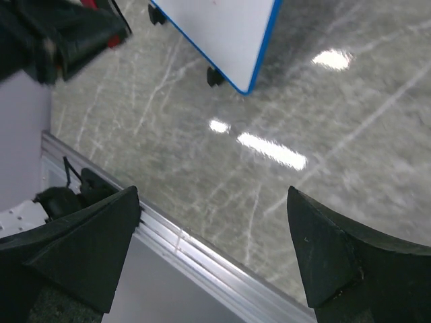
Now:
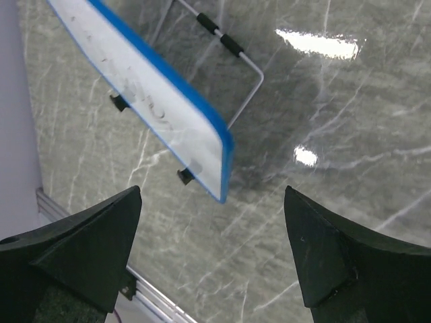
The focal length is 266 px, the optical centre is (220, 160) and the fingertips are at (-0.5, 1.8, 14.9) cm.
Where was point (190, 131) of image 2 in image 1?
out of view
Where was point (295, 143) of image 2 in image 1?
[319, 35]
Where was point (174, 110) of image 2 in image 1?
out of view
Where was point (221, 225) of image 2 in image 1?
[240, 129]
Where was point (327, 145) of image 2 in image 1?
[349, 31]
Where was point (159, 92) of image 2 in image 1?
out of view
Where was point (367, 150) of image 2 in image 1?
[383, 31]
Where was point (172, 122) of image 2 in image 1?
out of view
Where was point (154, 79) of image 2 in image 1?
out of view
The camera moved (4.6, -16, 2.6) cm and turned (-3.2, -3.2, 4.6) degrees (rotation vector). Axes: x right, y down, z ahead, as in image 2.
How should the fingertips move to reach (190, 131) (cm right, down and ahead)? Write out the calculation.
Match in image 1: out of view, so can't triangulate
Depth: about 18.1 cm
Right of the camera = (x - centre x) * depth / focal length = (190 - 220) * 18.1 / 266 = -2.0 cm
Down from the camera = (y - centre y) * depth / focal length = (131 - 160) * 18.1 / 266 = -2.0 cm
From the fingertips = (right, down, depth) - fingertips = (-2.0, -2.0, 18.1) - (-0.5, 1.8, 14.9) = (-1.5, -3.8, 3.2) cm
Would the fingertips close on that exact spot? no
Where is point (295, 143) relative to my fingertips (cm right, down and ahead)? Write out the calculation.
Match in image 1: (319, 35)
Lens distortion: small
Corrected for the turn = (319, 35) rotated by (3.2, 3.2, -4.6) degrees = (328, 5)
Shift in y = 5 - 143 = -138 px
Pixels from centre = 5 - 160 = -155 px
Depth = (focal length * move down - pixels from centre * move ahead) / shift = (266 * (-16) - (-155) * 2.6) / (-138) = (-4256 - (-403)) / (-138) = -3853 / (-138) = 27.9 cm
Right of the camera = (x - centre x) * depth / focal length = (295 - 220) * 27.9 / 266 = 7.9 cm
Down from the camera = (y - centre y) * depth / focal length = (143 - 160) * 27.9 / 266 = -1.8 cm
From the fingertips = (right, down, depth) - fingertips = (7.9, -1.8, 27.9) - (-0.5, 1.8, 14.9) = (8.4, -3.6, 13.0) cm
Would the fingertips close on that exact spot? no
